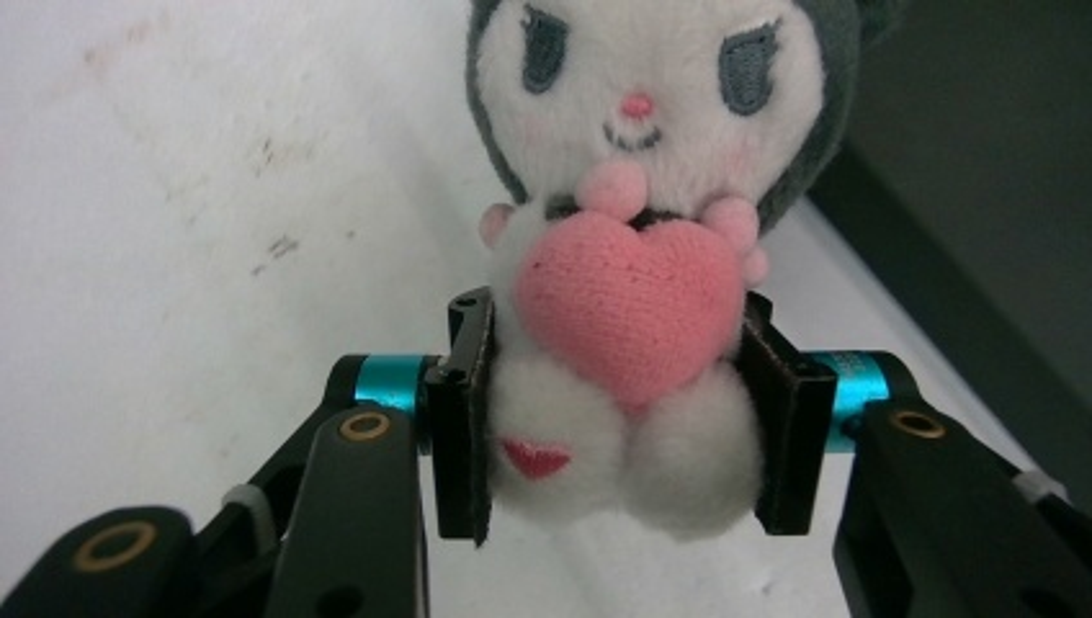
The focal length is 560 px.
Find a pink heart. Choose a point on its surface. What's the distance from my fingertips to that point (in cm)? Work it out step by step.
Where the fingertips would meet: at (590, 340), depth ≈ 11.2 cm
Pink heart: at (632, 292), depth ≈ 5.7 cm
Forward = object depth - fingertip depth = 5.7 - 11.2 = -5.5 cm
Right of the fingertips ≈ 0.0 cm
Down from the fingertips ≈ -0.8 cm
Straight-line distance = √(forward² + right² + down²) = √((-5.5)² + 0.0² + (-0.8)²) = 5.6 cm
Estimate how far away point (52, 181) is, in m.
0.176
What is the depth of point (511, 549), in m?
0.149
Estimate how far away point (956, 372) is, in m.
0.155
